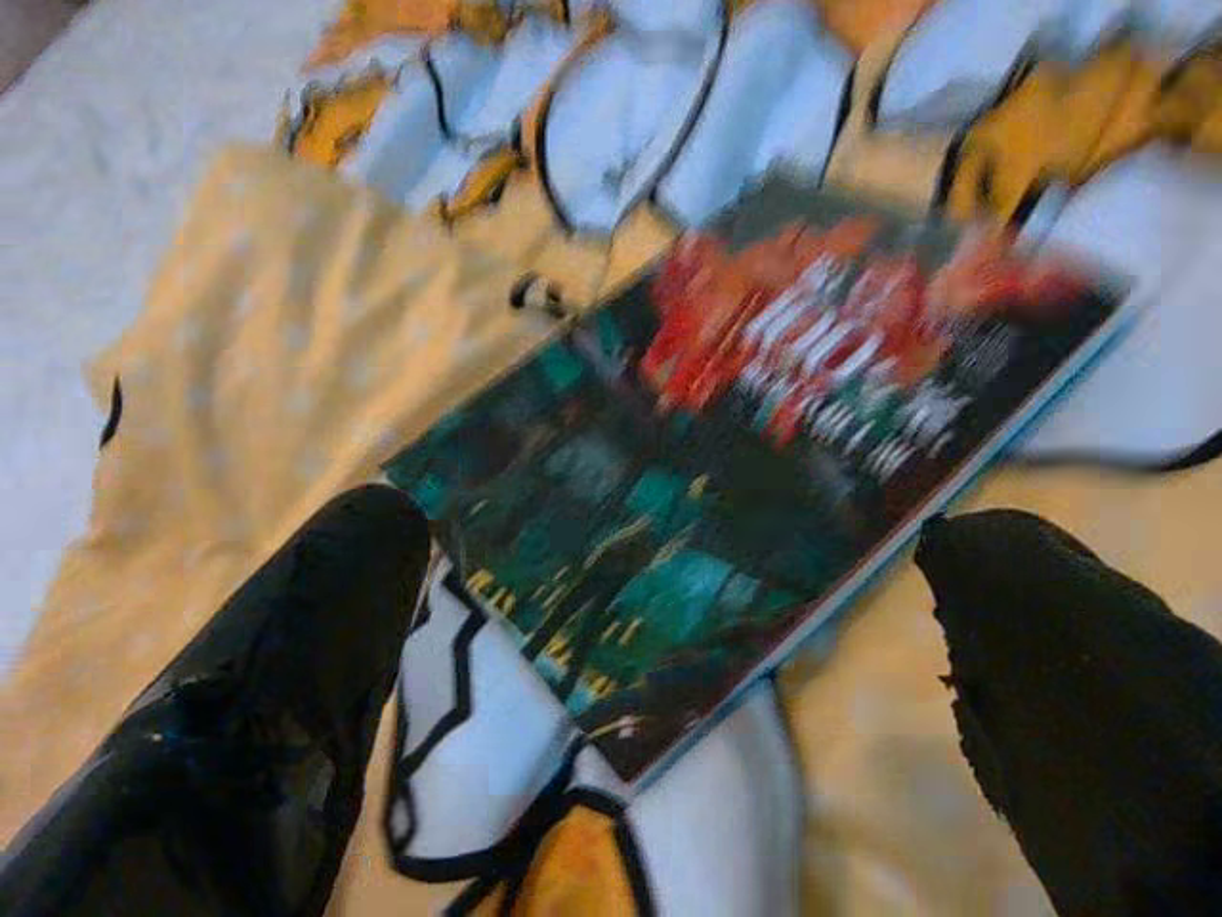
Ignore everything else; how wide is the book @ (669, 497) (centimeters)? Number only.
18.6
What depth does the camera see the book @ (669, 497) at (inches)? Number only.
8.8
